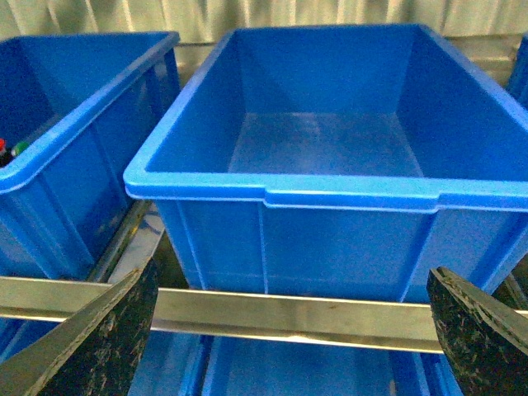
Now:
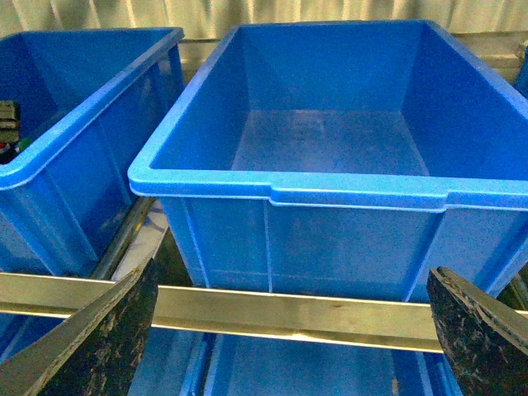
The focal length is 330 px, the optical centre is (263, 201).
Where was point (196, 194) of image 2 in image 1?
[192, 196]
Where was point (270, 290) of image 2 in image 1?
[265, 292]
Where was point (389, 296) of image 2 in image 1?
[385, 297]
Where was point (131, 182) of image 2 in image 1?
[127, 186]
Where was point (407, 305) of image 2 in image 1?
[404, 306]
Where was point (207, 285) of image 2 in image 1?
[203, 287]
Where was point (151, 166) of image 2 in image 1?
[146, 169]
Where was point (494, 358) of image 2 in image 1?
on the gripper
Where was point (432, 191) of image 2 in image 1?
[425, 192]
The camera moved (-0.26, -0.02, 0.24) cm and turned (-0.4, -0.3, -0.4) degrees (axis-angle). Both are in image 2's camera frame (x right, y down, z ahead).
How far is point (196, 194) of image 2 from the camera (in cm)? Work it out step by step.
Same point in image 1: (192, 196)
Lens distortion: small
Corrected for the turn = (192, 196) rotated by (0.4, 0.3, 0.4) degrees = (194, 193)
Shift in x = 194 - 196 = -2 px, too small to triangulate
Depth ≈ 24.8 cm
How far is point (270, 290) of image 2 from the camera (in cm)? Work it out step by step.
Same point in image 1: (265, 292)
Lens distortion: small
Corrected for the turn = (265, 292) rotated by (0.4, 0.3, 0.4) degrees = (266, 290)
Shift in x = 266 - 270 = -4 px, too small to triangulate
Depth ≈ 34.5 cm
